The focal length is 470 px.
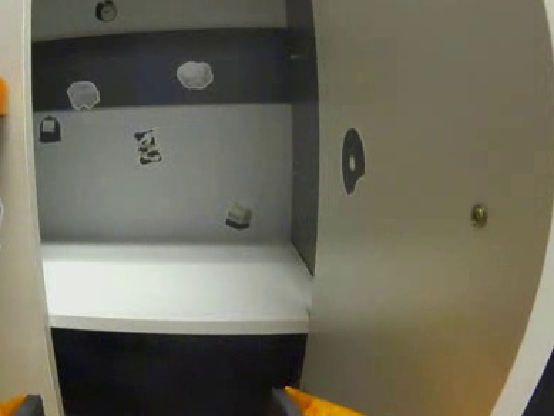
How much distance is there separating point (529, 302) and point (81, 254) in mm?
518

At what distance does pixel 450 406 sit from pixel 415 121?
0.126 meters

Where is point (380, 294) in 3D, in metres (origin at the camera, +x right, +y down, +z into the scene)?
(0.055, 0.049, 0.227)

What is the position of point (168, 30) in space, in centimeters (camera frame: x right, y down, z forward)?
(-13.4, -27.2, 55.9)

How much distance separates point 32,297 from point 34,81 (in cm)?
38.7

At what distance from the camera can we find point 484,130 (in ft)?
0.435

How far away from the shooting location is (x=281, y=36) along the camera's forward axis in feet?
1.913

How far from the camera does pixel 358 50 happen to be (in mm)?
246

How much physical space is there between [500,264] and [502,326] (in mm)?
21

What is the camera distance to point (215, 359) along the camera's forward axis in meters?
0.621

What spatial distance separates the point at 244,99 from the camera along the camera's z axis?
59.3 cm

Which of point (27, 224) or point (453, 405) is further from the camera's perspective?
point (27, 224)

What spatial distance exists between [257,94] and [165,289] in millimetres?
321

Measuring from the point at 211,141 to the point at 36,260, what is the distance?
0.336 metres

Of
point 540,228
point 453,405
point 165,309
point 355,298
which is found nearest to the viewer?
point 540,228

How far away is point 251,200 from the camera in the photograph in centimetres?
62.3

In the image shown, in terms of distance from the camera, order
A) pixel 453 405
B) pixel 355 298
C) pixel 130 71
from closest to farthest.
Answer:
pixel 453 405
pixel 355 298
pixel 130 71

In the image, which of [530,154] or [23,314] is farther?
[23,314]

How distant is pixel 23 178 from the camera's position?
292 mm

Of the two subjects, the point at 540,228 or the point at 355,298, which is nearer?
the point at 540,228

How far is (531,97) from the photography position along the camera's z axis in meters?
0.106

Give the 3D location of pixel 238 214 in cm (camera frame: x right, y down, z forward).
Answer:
(-5.2, 1.0, 62.5)

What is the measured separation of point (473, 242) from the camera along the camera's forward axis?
0.466 ft
